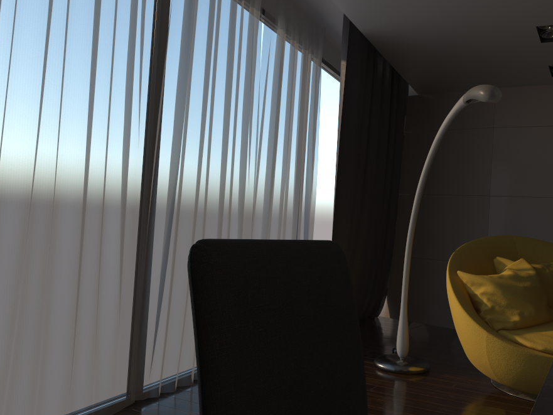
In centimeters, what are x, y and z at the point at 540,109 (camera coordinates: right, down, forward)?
(258, -96, 515)

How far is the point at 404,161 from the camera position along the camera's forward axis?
6050 millimetres

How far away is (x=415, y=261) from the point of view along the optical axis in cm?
588

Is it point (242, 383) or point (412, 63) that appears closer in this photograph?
point (242, 383)

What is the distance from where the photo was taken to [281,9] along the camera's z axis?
4.09 metres

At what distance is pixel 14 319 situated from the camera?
2.23 metres

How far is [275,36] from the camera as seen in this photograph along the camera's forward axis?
161 inches

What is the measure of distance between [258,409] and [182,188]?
2.67 meters

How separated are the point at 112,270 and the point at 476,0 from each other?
8.95 feet

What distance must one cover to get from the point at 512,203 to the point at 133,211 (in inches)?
153

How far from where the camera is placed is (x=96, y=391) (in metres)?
2.70

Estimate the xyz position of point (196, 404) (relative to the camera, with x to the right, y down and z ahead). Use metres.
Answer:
(-0.42, 1.04, 2.99)

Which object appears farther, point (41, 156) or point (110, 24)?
point (110, 24)

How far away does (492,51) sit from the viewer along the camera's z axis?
14.3 feet

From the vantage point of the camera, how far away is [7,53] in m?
2.19

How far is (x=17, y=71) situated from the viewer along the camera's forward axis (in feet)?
7.46

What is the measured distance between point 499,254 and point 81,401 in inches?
114

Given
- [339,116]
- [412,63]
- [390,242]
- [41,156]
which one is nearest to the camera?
[41,156]

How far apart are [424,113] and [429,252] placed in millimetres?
1514

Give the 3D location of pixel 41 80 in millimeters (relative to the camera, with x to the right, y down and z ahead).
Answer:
(-902, -491, 2281)

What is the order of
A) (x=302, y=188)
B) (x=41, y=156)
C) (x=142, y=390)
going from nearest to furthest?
(x=41, y=156), (x=142, y=390), (x=302, y=188)

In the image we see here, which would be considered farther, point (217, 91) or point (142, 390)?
point (217, 91)

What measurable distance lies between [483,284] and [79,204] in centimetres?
239
